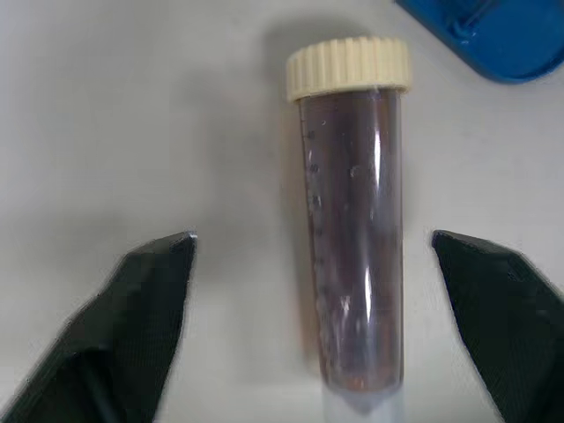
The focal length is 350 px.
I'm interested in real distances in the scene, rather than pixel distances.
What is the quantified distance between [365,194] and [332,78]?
0.106 feet

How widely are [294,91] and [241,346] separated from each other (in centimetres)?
9.4

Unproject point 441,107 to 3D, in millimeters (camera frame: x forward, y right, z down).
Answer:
(113, 52, -35)

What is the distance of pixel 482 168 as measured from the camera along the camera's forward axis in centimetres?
11.5

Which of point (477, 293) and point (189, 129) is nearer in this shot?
point (477, 293)

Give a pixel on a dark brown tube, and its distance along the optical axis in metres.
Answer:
[353,263], 0.102 metres

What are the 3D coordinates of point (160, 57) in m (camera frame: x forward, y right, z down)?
(0.116, -0.040, -0.052)

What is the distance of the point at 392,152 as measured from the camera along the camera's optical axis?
0.319 feet

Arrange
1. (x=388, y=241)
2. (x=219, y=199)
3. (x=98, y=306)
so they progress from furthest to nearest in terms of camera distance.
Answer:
(x=219, y=199)
(x=388, y=241)
(x=98, y=306)

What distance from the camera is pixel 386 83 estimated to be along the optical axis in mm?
91

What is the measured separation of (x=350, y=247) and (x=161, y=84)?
0.270ft

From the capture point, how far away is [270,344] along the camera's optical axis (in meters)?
0.133

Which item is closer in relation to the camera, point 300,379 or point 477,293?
point 477,293

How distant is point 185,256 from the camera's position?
0.092 meters

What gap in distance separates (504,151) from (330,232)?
0.214ft

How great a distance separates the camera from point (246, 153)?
12.0 cm

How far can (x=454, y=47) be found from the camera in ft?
0.355

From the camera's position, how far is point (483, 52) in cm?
10.6
